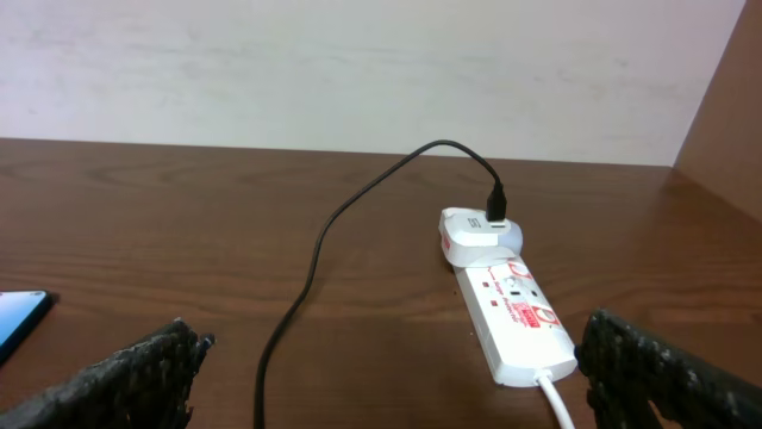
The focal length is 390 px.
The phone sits 34.9 centimetres from the gripper's fingertips.
